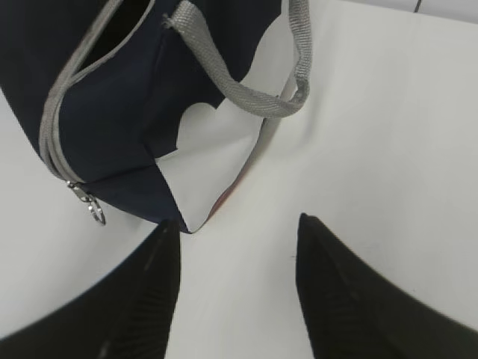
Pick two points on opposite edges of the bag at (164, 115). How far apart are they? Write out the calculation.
Physical size ≈ 17.7 cm
Edges: (16, 115), (288, 115)
Apparent size = 288 - 16 = 272 px
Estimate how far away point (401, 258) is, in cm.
30.7
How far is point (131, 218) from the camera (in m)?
0.354
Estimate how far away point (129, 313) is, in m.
0.070
